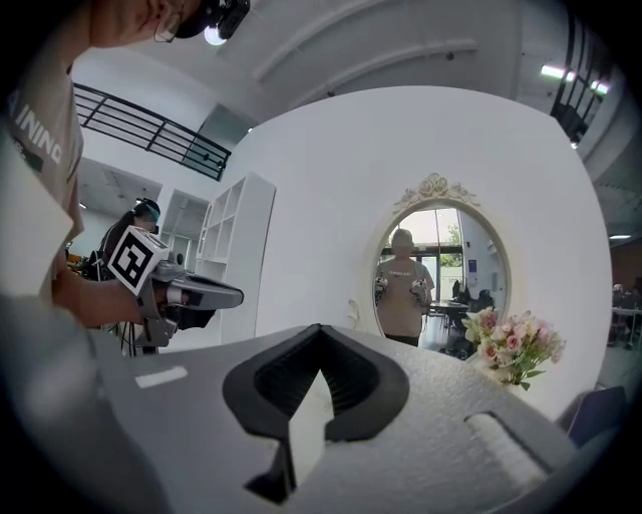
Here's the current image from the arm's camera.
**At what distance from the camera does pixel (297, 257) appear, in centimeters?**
It's 79.5 centimeters away.

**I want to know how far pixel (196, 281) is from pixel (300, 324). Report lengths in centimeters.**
Best guess: 60.1 centimeters.

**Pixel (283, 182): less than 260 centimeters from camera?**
Yes

